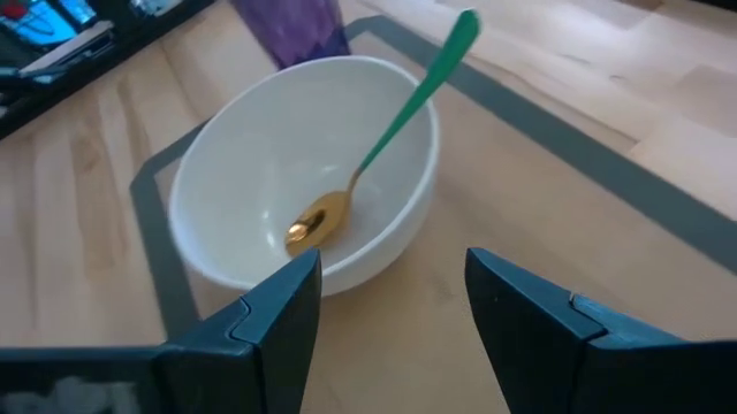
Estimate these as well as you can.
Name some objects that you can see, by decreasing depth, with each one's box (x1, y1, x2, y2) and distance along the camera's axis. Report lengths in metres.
purple cup: [230, 0, 350, 69], 0.275 m
white bowl: [169, 56, 440, 296], 0.248 m
gold spoon green handle: [284, 9, 480, 256], 0.226 m

